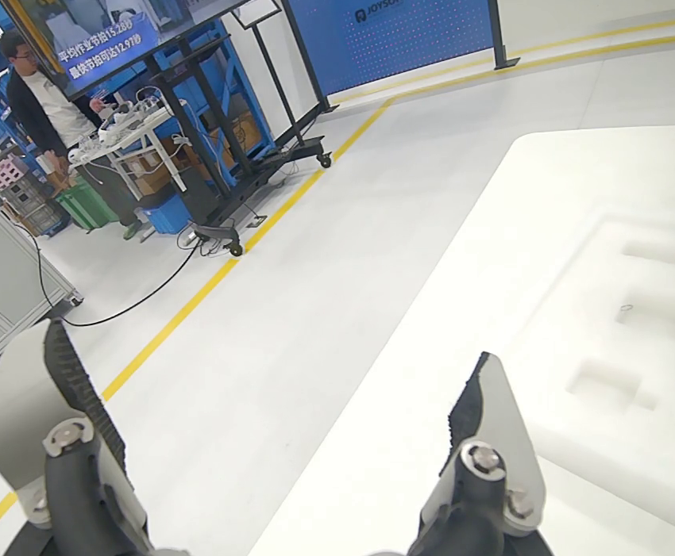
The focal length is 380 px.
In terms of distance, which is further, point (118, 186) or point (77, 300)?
point (118, 186)

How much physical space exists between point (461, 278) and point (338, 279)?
1.190m

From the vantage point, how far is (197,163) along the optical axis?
9.036 ft

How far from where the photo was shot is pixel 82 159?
240.1 centimetres

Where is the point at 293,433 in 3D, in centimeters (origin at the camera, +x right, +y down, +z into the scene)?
(-13.3, 48.4, 113.0)

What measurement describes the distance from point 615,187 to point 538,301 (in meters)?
0.273

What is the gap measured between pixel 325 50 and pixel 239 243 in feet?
7.461

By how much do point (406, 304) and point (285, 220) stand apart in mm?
1151

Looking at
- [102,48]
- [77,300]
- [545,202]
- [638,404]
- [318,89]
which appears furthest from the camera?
[318,89]

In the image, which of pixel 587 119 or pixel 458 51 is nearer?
pixel 587 119

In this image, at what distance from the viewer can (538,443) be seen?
32.0 centimetres

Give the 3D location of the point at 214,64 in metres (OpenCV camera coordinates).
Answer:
(-0.880, -1.525, 2.801)

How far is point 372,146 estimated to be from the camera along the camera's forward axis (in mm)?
2759

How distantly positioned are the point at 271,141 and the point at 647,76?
2.405 meters

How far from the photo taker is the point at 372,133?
9.668 feet

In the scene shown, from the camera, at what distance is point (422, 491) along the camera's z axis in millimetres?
310

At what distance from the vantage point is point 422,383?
398 mm

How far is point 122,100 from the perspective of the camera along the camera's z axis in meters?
2.791

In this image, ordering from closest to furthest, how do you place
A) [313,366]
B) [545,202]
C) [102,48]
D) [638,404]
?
[638,404] → [545,202] → [313,366] → [102,48]

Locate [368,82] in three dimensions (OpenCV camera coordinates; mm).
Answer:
(257, -1679, 3576)

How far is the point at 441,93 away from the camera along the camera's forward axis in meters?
3.051

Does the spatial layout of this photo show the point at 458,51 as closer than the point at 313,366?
No

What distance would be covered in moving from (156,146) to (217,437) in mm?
1978
